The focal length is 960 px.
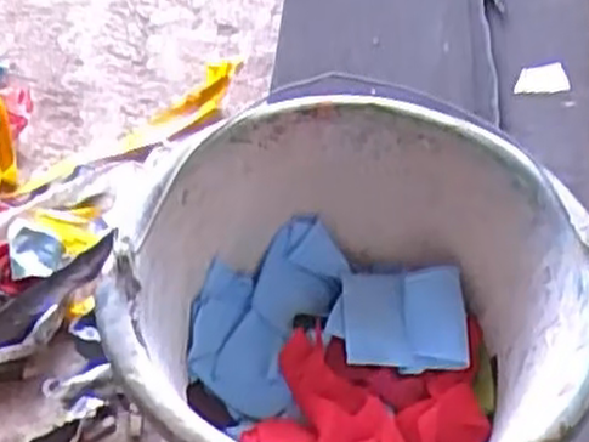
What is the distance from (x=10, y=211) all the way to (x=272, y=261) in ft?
0.850

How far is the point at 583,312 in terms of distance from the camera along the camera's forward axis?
1.526 feet

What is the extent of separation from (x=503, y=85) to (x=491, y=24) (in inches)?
3.57

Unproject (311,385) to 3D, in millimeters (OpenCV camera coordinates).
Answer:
(10, 95, 553)

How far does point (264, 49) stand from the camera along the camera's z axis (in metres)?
0.921

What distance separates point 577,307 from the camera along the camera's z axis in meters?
0.473

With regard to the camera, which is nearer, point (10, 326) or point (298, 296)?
point (298, 296)

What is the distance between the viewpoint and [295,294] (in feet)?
1.938

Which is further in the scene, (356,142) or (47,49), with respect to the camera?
(47,49)

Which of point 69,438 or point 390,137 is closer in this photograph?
point 390,137

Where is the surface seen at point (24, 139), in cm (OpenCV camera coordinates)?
(-24.5, -7.5, 85.6)

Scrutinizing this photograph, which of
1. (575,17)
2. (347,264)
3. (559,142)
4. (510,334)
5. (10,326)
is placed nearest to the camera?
(510,334)

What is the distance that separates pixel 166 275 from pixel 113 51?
0.462 meters

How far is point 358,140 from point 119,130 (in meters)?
0.351

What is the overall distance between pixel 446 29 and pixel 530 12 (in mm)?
95

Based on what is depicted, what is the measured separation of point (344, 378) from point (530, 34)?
1.426 feet

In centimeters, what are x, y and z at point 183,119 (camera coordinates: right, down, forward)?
(-9.9, -9.0, 84.9)

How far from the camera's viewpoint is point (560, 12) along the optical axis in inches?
35.21

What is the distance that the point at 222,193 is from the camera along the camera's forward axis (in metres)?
0.557

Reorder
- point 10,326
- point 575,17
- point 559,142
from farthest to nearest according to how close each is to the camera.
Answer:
1. point 575,17
2. point 559,142
3. point 10,326

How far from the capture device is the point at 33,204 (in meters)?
0.743

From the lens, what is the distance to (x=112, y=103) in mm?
870

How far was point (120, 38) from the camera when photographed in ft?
3.064
